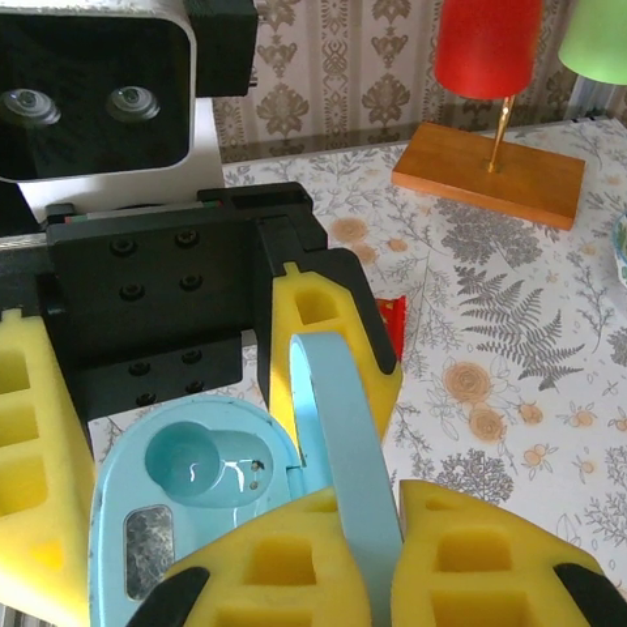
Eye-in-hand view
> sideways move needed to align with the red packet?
Right by 20 millimeters
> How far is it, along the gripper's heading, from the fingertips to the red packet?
351 millimeters
